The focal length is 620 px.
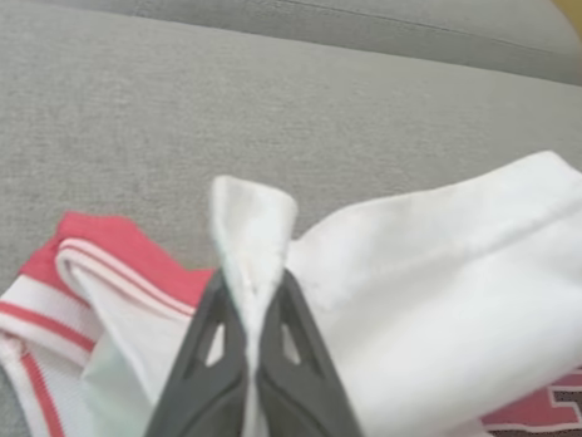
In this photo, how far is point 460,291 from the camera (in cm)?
13.5

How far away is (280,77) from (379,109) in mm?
57

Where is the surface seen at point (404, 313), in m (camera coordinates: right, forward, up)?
(0.024, 0.129, -0.020)

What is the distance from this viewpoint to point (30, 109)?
0.802 ft

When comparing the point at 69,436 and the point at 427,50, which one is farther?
the point at 427,50

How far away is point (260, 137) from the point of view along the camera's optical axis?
0.279 m

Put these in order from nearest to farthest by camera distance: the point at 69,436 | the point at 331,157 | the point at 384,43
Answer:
the point at 69,436 < the point at 331,157 < the point at 384,43

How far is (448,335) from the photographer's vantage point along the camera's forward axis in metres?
0.130

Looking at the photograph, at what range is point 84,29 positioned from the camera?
318 millimetres

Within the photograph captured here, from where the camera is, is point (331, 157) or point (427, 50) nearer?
point (331, 157)

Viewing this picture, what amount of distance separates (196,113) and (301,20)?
300 millimetres

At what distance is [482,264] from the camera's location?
13.9cm

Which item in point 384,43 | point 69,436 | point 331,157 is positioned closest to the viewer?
point 69,436

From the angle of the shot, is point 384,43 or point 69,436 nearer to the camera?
point 69,436

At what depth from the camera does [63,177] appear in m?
0.220

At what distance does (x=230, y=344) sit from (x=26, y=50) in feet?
0.803

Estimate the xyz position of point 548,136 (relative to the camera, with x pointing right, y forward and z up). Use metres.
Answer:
(0.159, 0.389, 0.051)

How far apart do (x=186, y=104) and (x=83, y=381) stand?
155 millimetres

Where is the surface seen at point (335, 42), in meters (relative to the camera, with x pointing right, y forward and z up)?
(0.040, 0.570, 0.162)

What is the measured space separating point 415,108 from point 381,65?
0.189 ft

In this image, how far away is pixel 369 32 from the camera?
0.577 metres

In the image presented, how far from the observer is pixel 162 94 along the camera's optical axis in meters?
0.283

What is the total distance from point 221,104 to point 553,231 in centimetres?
18.3
